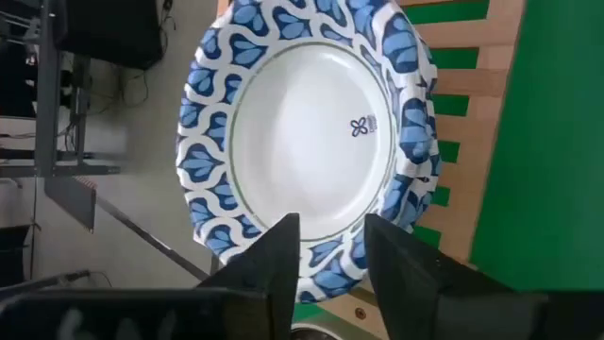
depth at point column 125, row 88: 255.0 cm
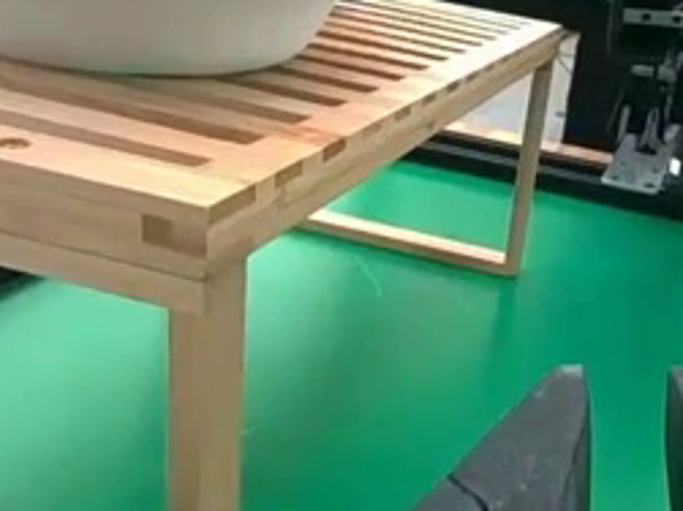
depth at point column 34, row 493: 38.6 cm
